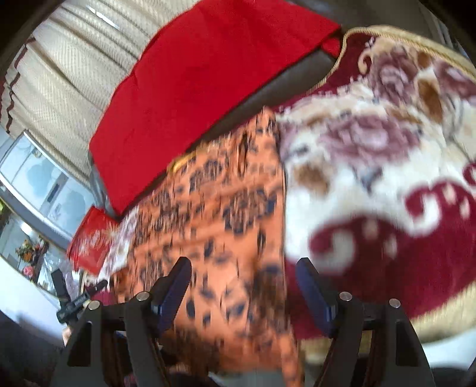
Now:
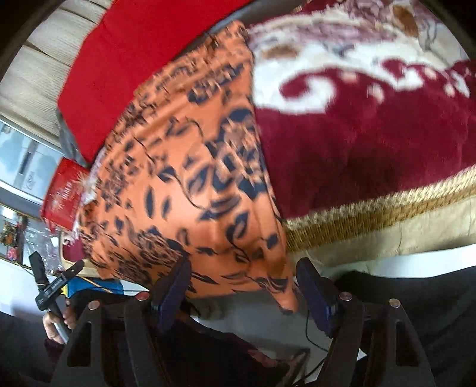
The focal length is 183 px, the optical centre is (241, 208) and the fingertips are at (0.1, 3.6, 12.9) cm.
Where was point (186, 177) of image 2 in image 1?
[225, 305]
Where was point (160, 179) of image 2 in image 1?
[201, 295]
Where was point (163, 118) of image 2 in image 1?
[201, 239]
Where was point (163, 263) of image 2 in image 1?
[197, 350]
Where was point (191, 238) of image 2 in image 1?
[225, 346]
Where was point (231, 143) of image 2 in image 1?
[264, 294]
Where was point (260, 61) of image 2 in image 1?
[292, 185]
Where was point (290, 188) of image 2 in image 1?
[306, 327]
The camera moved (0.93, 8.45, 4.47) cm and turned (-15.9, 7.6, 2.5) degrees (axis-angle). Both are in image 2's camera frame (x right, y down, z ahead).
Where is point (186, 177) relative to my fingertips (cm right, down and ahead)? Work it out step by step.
In image 1: (225, 305)
Lens distortion: too large to triangulate
Estimated depth ≈ 15.8 cm
Right of the camera ≈ -4.9 cm
Down from the camera ≈ -2.8 cm
Offset = (right, down, depth) − fingertips = (-4.9, -2.8, 15.8) − (0.1, 3.6, 12.9) = (-5.0, -6.4, 2.9) cm
Between the fingers? no
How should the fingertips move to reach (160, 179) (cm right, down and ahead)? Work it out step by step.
In image 1: (201, 295)
Lens distortion: too large to triangulate
Estimated depth ≈ 17.5 cm
Right of the camera ≈ -8.3 cm
Down from the camera ≈ -3.0 cm
Offset = (right, down, depth) − fingertips = (-8.3, -3.0, 17.5) − (0.1, 3.6, 12.9) = (-8.4, -6.6, 4.6) cm
Between the fingers? no
